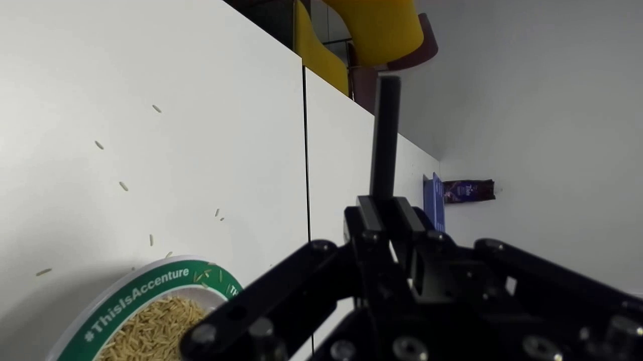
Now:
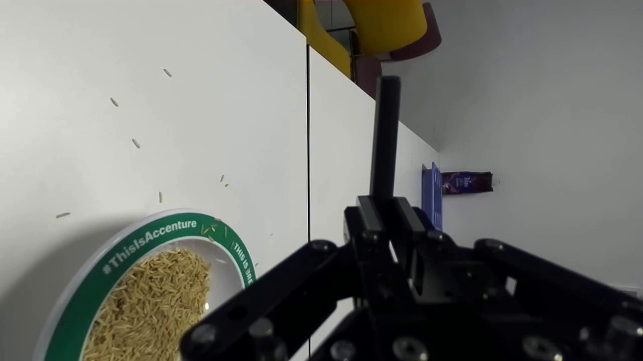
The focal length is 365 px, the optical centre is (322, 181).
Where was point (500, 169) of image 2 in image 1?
[501, 175]
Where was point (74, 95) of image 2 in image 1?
[55, 143]
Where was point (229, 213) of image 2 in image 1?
[225, 253]
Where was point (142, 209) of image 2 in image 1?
[132, 256]
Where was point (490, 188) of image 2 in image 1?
[492, 196]
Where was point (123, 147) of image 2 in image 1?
[110, 192]
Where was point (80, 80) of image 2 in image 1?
[62, 127]
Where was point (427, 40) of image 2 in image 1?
[424, 50]
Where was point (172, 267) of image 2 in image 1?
[163, 317]
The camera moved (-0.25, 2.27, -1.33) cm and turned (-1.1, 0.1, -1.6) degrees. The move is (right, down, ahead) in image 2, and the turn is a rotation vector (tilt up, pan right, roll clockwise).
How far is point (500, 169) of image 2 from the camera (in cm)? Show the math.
In image 1: (501, 175)
Lens distortion: small
Without the rotation = (501, 175) rotated by (1.1, -0.1, 1.6) degrees = (500, 173)
Parallax in y = 173 − 169 = 4 px, too small to triangulate
Estimated depth ≈ 162.1 cm
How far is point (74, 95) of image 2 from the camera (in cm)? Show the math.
In image 1: (55, 143)
Lens distortion: small
Without the rotation = (55, 143) rotated by (1.1, -0.1, 1.6) degrees = (55, 128)
Parallax in y = 128 − 95 = 33 px
Pixels from centre = 128 − 181 = -53 px
Depth = (focal length × move down − pixels from centre × move ahead) / parallax = (365 × 2.27 − (-53) × (-1.33)) / 33 = (828.55 − 70.49) / 33 = 758.06 / 33 = 23.0 cm
